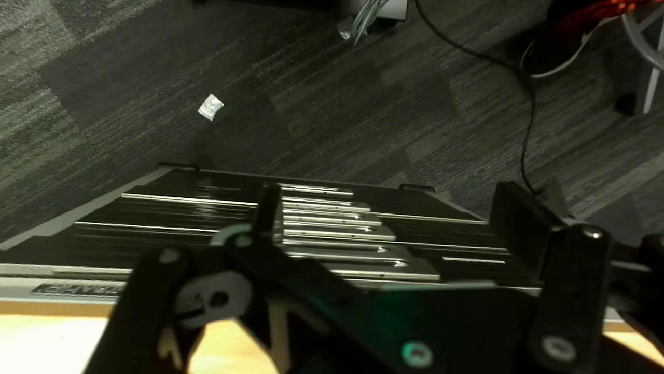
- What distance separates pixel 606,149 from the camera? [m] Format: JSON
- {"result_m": 1.4}
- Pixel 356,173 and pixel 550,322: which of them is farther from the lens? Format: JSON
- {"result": "pixel 356,173"}
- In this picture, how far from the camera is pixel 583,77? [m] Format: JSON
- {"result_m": 1.3}
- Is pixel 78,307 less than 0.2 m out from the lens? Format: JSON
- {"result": false}
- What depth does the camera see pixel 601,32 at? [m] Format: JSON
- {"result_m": 1.3}
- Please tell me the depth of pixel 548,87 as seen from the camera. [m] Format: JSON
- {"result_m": 1.3}
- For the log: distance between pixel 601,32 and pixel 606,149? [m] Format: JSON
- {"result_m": 0.4}
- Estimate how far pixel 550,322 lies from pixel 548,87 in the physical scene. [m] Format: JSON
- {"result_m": 1.5}
